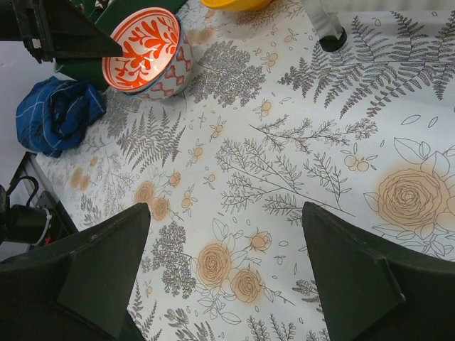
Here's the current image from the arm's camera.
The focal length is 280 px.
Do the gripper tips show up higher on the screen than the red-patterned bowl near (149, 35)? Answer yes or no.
No.
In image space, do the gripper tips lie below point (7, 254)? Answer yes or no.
No.
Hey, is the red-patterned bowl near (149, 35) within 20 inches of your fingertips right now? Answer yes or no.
Yes.
